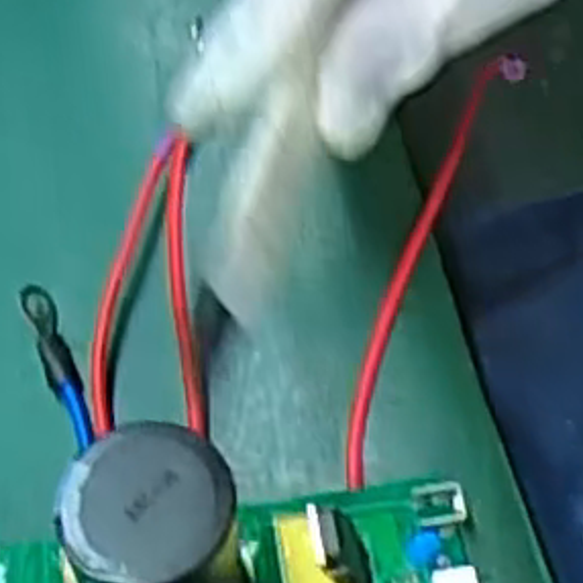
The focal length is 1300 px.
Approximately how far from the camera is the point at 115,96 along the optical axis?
37.2 centimetres

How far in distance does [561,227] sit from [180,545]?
0.903ft

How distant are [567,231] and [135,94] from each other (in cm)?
19.1

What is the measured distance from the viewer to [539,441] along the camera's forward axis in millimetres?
385

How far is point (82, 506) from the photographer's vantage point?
0.850ft

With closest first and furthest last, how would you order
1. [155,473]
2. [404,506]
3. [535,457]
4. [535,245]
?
[155,473], [404,506], [535,457], [535,245]

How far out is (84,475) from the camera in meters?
0.262

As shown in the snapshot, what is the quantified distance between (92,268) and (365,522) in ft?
0.337

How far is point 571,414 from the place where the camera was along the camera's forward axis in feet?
1.278

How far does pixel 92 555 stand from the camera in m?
0.255

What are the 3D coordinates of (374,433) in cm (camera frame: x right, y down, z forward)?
(2.0, 3.5, 32.5)

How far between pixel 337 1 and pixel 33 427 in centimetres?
14.0

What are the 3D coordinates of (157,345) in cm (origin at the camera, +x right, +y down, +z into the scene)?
(-3.4, 1.3, 33.8)

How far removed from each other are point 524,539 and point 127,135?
0.505ft

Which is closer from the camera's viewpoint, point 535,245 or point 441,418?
point 441,418

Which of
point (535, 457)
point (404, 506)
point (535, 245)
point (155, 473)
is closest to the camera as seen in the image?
point (155, 473)

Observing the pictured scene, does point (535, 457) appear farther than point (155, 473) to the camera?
Yes

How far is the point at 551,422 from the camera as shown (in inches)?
15.26

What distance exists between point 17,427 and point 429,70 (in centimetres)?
14.2

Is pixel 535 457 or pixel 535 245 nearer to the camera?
pixel 535 457

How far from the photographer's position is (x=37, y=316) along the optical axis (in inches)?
13.49

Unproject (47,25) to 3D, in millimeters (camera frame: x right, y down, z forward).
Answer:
(-71, -78, 382)

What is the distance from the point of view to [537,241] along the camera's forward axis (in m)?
0.480
